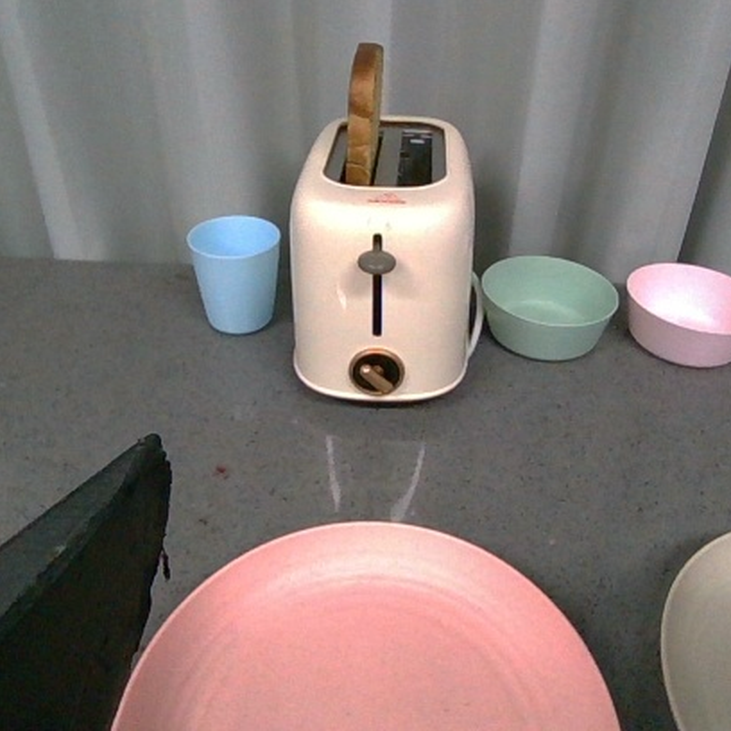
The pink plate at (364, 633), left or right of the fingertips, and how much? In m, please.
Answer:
Something like 0.026 meters to the left.
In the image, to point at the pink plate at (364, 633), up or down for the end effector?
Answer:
It's down.
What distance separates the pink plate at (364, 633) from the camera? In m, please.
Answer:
0.393 meters from the camera.
